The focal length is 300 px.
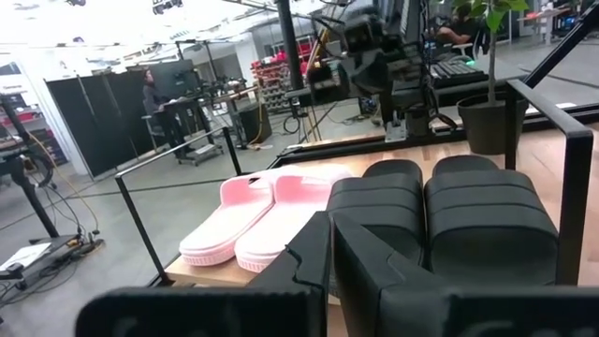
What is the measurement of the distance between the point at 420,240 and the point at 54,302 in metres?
2.44

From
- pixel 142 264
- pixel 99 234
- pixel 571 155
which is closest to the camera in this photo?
pixel 571 155

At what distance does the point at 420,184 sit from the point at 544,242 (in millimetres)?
127

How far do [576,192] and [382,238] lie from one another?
119mm

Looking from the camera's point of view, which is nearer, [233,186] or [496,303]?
[496,303]

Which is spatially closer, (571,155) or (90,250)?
(571,155)

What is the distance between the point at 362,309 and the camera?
6.9 cm

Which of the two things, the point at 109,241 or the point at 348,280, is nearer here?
the point at 348,280

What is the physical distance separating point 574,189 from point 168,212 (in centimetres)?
279.4

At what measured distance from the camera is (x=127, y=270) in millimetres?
1988

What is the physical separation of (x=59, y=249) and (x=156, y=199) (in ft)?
2.72

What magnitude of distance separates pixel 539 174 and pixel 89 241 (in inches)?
118.52

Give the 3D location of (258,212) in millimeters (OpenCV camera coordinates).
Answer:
(-58, 55, 407)

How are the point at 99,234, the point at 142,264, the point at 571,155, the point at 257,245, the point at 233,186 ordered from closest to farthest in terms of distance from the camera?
the point at 571,155
the point at 257,245
the point at 233,186
the point at 142,264
the point at 99,234

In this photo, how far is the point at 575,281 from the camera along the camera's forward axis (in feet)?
0.60

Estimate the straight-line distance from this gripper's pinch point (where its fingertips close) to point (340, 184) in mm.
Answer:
220

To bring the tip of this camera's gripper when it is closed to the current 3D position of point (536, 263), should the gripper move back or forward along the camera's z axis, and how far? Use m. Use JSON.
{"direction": "forward", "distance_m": 0.084}

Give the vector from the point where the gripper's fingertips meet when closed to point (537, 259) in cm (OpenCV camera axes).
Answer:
(14.3, 3.8, 8.5)

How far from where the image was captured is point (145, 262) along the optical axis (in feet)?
6.61

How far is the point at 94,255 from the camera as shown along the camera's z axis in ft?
7.50

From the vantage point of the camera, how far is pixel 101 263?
214.9 cm

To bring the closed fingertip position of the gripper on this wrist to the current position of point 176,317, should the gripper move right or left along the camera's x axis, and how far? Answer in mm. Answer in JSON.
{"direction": "left", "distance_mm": 25}

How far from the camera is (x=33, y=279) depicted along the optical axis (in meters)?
2.19

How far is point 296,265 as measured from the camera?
66 mm

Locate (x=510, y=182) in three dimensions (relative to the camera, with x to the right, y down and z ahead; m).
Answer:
(0.181, 0.009, 0.261)

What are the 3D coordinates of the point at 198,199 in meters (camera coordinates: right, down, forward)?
(-0.908, 0.251, 2.662)

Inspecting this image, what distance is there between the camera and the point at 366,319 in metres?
0.07
